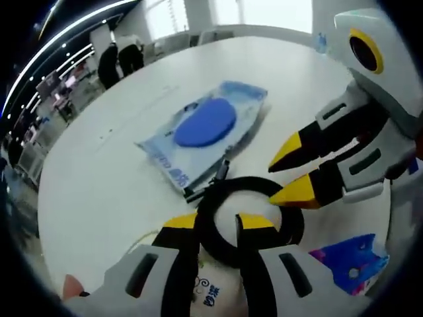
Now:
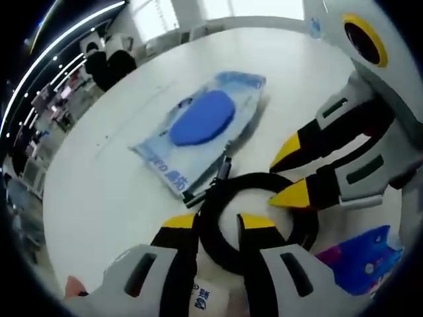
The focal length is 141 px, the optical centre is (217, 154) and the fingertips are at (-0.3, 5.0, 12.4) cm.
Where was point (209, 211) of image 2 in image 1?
[207, 208]
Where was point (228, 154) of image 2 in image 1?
[227, 157]
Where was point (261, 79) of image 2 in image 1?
[263, 92]
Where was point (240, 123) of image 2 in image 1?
[240, 131]
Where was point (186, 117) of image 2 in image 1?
[190, 120]
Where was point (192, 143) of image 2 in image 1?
[194, 145]
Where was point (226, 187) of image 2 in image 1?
[223, 187]
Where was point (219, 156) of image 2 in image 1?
[218, 159]
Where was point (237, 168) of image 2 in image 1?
[234, 170]
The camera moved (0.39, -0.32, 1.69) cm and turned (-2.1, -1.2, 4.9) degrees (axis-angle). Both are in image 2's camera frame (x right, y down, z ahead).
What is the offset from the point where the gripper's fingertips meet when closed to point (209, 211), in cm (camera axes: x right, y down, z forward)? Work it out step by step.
In image 1: (207, 208)
Lens distortion: small
With the camera's turn undone = (207, 208) rotated by (2.1, 1.2, -4.9) degrees = (214, 203)
Shift in y = 203 - 211 = -8 px, too small to triangulate
Depth ~ 12.2 cm
Right of the camera ~ -0.7 cm
Down from the camera ~ 5.2 cm
Offset = (right, down, depth) - fingertips = (-0.7, 5.2, 12.2) - (-0.3, 5.0, 12.4) = (-0.4, 0.2, -0.2) cm
If I closed now, would that point be between the fingertips? yes
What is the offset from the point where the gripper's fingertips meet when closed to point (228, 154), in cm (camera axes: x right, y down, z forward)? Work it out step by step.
In image 1: (227, 157)
Lens distortion: small
With the camera's turn undone = (227, 157) rotated by (2.1, 1.2, -4.9) degrees = (230, 151)
Shift in y = 151 - 154 = -3 px, too small to triangulate
Depth ~ 16.4 cm
Right of the camera = (x - centre x) * depth / focal length = (228 - 217) * 16.4 / 141 = 1.3 cm
Down from the camera = (y - centre y) * depth / focal length = (154 - 154) * 16.4 / 141 = 0.0 cm
Offset = (right, down, depth) - fingertips = (1.3, 0.0, 16.4) - (-0.3, 5.0, 12.4) = (1.6, -5.0, 4.0) cm
If I closed now, would that point be between the fingertips? no
